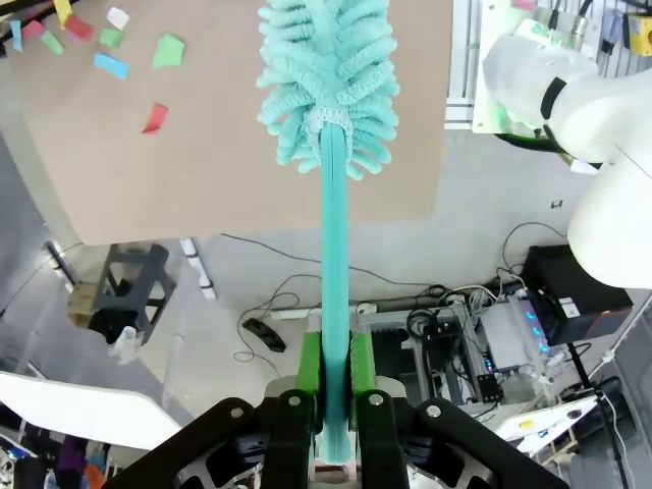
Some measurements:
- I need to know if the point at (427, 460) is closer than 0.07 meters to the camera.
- no
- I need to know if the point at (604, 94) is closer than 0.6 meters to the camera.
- yes
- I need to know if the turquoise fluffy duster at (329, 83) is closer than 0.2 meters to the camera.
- yes
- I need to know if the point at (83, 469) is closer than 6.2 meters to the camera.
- yes
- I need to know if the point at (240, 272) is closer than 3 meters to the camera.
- yes
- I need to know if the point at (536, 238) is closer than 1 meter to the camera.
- no
